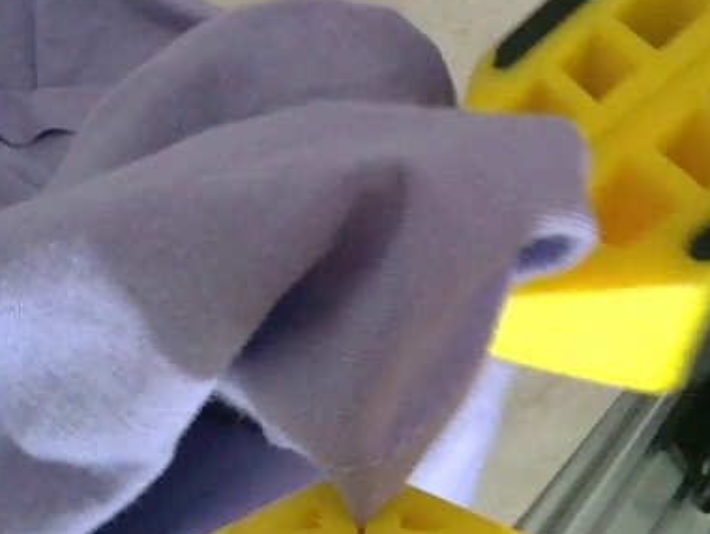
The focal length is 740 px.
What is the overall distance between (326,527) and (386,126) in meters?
0.049

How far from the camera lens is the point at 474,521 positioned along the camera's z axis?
0.079m

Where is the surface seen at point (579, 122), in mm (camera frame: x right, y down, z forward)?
(32, -20, 103)

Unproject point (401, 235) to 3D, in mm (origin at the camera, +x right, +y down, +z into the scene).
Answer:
(5, -4, 83)

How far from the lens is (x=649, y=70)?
10.1 cm

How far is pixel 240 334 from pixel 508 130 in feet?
0.131

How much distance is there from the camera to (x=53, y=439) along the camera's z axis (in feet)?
0.348

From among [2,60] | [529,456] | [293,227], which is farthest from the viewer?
[529,456]

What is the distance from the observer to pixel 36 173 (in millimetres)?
277

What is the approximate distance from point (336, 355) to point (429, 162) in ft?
0.080

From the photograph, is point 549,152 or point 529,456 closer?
point 549,152

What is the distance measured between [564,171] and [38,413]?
0.078 m

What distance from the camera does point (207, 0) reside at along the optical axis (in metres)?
0.370

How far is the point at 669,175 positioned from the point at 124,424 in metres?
0.079

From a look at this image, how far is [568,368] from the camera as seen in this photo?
11.1 cm

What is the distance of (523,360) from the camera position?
0.112m

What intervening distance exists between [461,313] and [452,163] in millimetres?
17

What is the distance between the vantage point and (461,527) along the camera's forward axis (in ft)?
0.255

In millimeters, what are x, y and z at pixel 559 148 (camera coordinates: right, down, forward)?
(24, -14, 88)

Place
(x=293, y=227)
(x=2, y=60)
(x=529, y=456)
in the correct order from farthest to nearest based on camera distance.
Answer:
(x=529, y=456) → (x=2, y=60) → (x=293, y=227)

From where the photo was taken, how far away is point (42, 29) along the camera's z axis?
0.323 m

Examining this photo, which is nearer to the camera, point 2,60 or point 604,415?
point 2,60

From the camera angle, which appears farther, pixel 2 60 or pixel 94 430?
pixel 2 60
